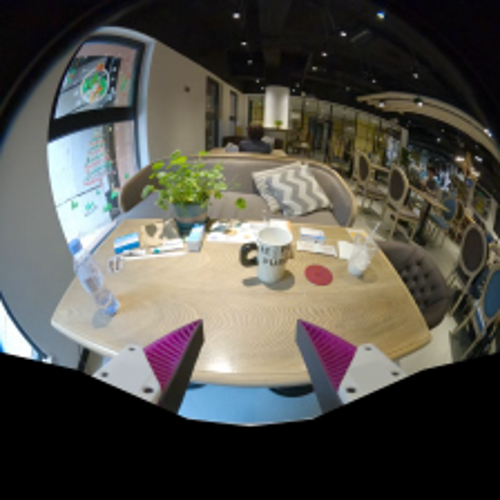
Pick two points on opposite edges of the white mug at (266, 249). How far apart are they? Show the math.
Actual span ≈ 14.3 cm
Edge pixels: (266, 228), (266, 282)
Apparent span = 282 - 228 = 54 px
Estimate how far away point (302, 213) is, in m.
1.373
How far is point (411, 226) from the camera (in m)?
2.521
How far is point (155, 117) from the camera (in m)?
1.520
